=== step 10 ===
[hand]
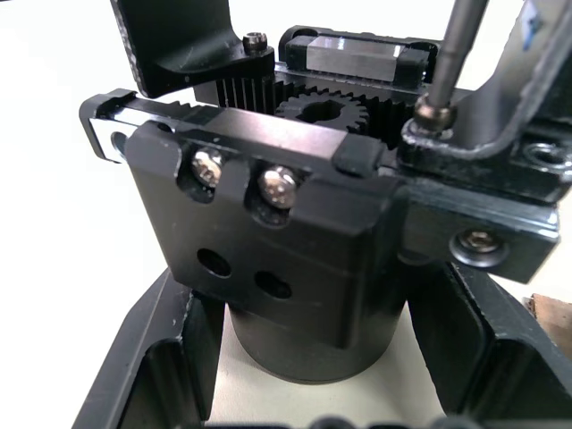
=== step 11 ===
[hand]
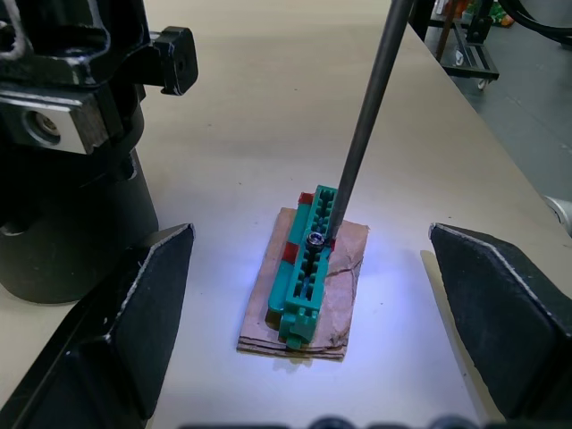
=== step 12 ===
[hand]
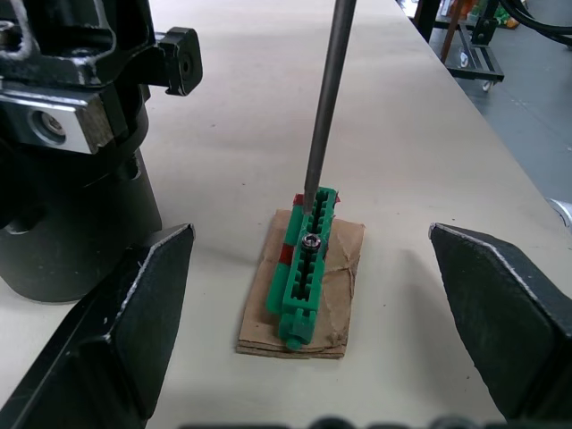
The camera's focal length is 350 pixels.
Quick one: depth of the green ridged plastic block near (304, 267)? 95 mm
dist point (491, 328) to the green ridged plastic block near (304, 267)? 45 mm
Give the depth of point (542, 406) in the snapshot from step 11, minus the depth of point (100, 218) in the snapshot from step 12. -25 mm
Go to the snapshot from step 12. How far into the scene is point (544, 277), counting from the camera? 66 mm
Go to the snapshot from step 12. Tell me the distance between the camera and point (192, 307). 100 mm
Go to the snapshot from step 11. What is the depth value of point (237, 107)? 180 mm
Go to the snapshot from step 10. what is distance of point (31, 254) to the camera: 122 mm
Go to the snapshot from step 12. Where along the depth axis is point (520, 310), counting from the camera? 63 mm
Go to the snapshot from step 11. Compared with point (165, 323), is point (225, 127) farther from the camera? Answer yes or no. yes
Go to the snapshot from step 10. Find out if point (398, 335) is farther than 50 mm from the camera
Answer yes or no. yes
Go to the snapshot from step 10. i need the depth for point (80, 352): 96 mm
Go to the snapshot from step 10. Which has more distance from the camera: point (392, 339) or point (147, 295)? point (392, 339)
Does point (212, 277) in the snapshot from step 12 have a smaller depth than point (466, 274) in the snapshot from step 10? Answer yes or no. no
